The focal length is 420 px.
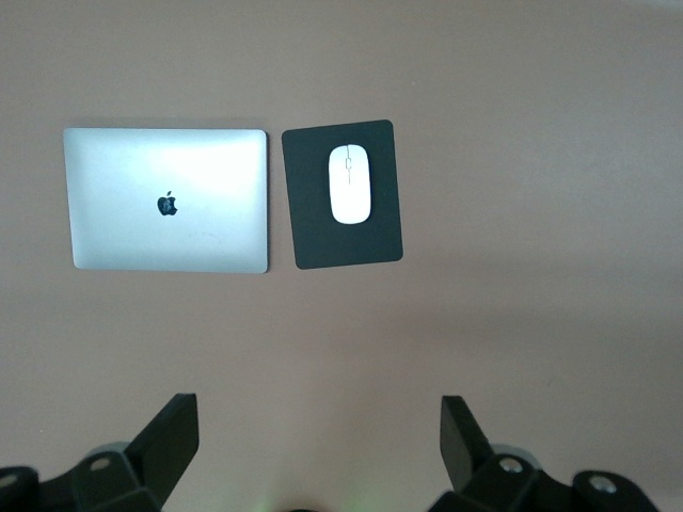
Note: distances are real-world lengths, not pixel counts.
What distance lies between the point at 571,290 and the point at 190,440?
0.629 meters

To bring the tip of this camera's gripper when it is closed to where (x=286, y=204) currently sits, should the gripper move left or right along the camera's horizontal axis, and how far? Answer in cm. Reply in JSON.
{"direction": "left", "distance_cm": 7.7}

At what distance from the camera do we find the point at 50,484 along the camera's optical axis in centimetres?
10.4

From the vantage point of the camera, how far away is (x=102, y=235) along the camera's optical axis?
63.4cm

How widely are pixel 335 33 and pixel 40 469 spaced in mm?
858

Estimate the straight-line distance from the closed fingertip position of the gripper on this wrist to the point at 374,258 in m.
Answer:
0.476

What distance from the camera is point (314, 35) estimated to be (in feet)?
1.927

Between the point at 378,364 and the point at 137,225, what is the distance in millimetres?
431

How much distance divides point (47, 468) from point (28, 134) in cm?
55.4

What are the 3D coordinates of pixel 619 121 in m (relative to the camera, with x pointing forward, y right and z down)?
(0.591, 0.396, -0.201)

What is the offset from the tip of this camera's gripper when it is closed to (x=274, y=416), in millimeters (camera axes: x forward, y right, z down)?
(512, -105, 194)

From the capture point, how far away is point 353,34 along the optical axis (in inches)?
23.05

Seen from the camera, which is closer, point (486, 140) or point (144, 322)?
point (486, 140)

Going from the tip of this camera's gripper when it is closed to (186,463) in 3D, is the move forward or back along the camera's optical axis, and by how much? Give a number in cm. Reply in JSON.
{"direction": "back", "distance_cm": 2.2}

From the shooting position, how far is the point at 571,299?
63.2cm

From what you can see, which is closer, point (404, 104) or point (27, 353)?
point (404, 104)

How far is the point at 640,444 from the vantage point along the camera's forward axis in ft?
2.181

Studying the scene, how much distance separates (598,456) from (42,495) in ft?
2.609

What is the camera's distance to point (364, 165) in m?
0.600

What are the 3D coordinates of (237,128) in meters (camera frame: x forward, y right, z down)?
(0.609, -0.159, -0.195)

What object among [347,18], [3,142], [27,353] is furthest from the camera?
[27,353]

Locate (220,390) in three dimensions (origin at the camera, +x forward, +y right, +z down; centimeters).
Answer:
(67.2, -20.3, 21.3)

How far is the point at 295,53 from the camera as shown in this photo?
59.2 centimetres

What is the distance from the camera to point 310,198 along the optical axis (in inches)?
24.49

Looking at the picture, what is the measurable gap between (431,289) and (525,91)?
0.318m

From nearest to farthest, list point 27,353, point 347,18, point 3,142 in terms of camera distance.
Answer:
1. point 347,18
2. point 3,142
3. point 27,353

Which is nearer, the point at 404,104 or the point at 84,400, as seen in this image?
the point at 404,104
